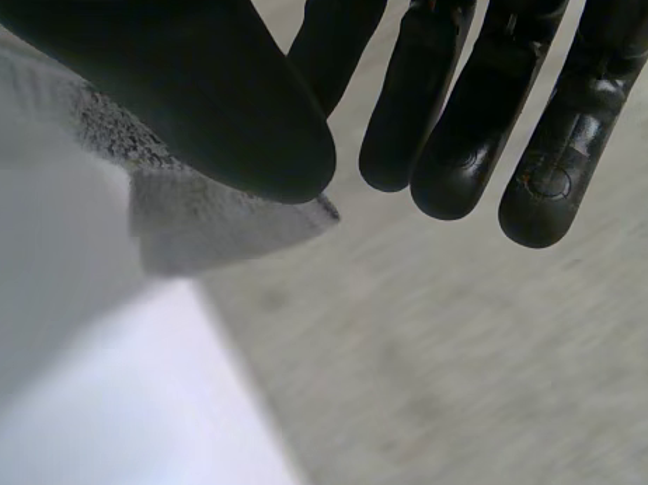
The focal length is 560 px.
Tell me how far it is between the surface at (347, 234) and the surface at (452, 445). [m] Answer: 0.249 meters
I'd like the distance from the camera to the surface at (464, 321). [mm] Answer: 577 millimeters
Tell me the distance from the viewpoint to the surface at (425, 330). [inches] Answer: 23.1 inches
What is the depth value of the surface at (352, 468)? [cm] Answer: 59.6 centimeters
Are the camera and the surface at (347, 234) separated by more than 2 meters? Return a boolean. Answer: false
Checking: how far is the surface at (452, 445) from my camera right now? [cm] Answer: 57.5 centimeters
